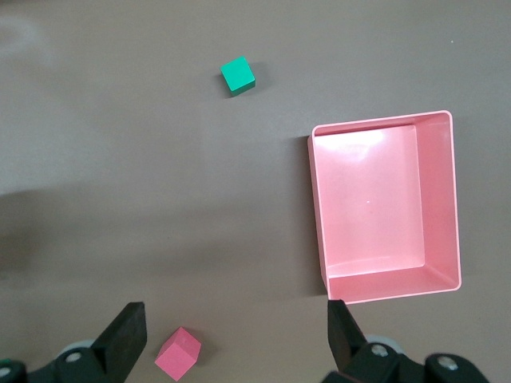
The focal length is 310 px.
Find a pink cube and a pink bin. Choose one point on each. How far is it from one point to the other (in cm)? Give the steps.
Pink cube: at (178, 355), depth ≈ 59.8 cm
Pink bin: at (384, 181), depth ≈ 63.2 cm
Difference across the image ≈ 53.7 cm
Depth difference = 63.2 - 59.8 = 3.4 cm
Distance = √(difference across the image² + depth difference²) = √(53.7² + 3.4²) = 53.8 cm
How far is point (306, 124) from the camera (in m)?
0.616
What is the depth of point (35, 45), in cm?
59.4
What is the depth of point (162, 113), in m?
0.611
